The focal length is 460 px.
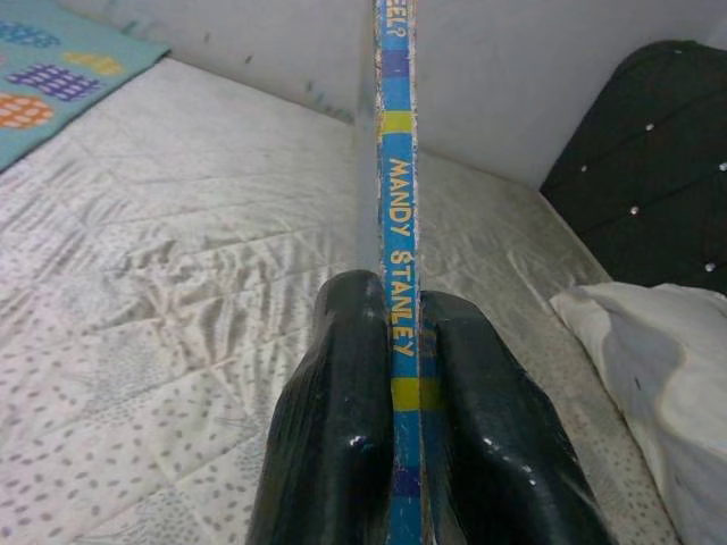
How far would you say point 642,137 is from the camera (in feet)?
3.980

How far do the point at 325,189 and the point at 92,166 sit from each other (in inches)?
16.78

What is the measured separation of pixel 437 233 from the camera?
1016mm

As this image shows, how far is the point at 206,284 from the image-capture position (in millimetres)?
616

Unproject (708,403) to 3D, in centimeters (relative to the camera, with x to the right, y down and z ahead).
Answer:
(46.0, 18.2, 62.1)

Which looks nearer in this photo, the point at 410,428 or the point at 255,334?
the point at 410,428

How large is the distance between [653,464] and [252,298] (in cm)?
60.7

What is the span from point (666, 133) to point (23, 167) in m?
1.347

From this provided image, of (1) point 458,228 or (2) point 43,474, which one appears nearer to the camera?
(2) point 43,474

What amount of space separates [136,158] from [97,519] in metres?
0.617

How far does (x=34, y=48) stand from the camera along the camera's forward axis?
0.961m

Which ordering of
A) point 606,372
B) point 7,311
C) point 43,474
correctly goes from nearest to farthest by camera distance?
point 43,474
point 7,311
point 606,372

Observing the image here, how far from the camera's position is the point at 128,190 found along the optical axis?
717 millimetres

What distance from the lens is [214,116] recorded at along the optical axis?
3.478 ft

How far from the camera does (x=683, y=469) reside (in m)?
0.592

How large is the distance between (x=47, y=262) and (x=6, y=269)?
39 millimetres

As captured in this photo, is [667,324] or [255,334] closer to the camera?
[255,334]

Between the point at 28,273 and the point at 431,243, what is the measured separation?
683 millimetres

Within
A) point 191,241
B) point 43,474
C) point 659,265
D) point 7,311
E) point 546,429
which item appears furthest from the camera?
point 659,265

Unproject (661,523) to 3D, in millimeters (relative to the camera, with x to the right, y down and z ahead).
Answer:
(377, 328, 590)

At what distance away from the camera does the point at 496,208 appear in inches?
50.65

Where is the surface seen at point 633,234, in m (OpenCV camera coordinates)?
(0.671, -0.088, 1.162)

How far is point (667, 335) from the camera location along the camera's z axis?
2.388 ft
